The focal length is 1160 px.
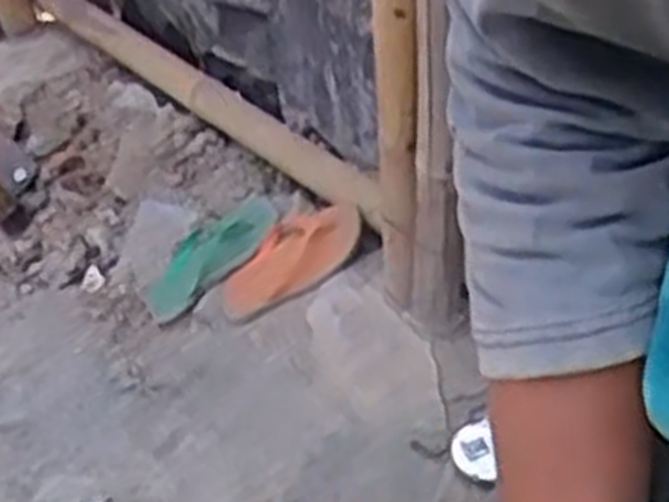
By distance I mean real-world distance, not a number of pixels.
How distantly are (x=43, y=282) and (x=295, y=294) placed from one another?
0.38 m

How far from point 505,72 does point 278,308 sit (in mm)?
1080

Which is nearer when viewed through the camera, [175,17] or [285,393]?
[285,393]

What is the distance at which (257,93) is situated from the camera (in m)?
1.64

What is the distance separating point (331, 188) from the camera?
1.54 metres

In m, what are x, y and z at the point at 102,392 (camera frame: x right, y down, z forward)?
(-0.298, 0.181, 1.478)

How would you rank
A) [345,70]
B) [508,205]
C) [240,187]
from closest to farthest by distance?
1. [508,205]
2. [345,70]
3. [240,187]

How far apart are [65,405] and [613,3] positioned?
1215 mm

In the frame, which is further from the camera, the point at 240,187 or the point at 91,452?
the point at 240,187

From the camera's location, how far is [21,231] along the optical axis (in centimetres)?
164.8

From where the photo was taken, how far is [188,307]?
4.971 feet

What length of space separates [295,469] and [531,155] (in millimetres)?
1046

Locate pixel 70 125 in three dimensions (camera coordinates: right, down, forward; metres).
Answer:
(-0.399, -0.190, 1.740)

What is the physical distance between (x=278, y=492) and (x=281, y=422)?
0.279ft

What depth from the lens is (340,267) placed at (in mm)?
1435

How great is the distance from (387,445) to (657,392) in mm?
980

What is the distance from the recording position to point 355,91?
1414 millimetres

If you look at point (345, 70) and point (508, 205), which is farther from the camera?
point (345, 70)

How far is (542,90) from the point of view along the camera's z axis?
1.275ft

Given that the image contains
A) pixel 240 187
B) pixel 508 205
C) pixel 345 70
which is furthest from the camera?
pixel 240 187

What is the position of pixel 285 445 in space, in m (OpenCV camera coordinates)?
(-0.059, 0.236, 1.404)

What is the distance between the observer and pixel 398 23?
106.7 centimetres

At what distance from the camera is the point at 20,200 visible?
1.65 m
